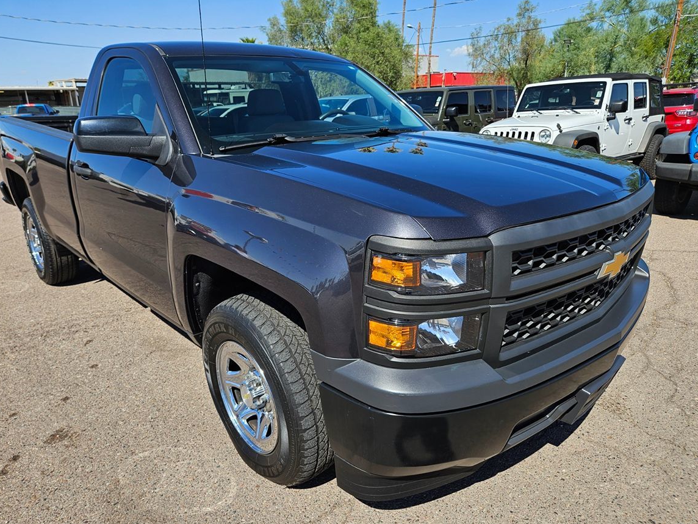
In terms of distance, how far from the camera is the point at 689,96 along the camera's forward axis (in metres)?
13.9

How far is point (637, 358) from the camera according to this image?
11.1ft

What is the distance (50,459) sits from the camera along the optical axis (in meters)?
2.51

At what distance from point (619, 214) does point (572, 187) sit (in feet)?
0.73

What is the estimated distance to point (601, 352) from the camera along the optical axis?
2051 mm

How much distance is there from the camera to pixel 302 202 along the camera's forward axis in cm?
186

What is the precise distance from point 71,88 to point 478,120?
57098mm

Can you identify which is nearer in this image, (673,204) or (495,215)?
(495,215)

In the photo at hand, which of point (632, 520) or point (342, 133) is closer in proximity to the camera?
point (632, 520)

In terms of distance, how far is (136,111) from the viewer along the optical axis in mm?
2945

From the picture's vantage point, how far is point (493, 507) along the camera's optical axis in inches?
86.2

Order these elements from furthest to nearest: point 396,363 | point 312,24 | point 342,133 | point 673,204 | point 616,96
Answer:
point 312,24, point 616,96, point 673,204, point 342,133, point 396,363

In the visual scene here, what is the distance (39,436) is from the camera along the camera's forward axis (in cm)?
268

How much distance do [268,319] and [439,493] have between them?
1.09 metres

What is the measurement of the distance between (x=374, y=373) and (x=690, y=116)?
45.7 ft

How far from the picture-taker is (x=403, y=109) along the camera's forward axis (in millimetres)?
3559

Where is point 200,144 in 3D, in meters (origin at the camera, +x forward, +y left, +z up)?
(2.43, 0.69, 0.55)

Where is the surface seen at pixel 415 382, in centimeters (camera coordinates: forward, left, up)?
(159, -20, -37)

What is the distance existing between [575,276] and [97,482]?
87.0 inches

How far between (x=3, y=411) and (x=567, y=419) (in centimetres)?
293

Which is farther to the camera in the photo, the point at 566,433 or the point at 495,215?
the point at 566,433

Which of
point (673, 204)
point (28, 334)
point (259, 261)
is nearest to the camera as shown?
point (259, 261)

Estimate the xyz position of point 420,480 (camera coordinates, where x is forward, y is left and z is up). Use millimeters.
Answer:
(1804, -246, -754)
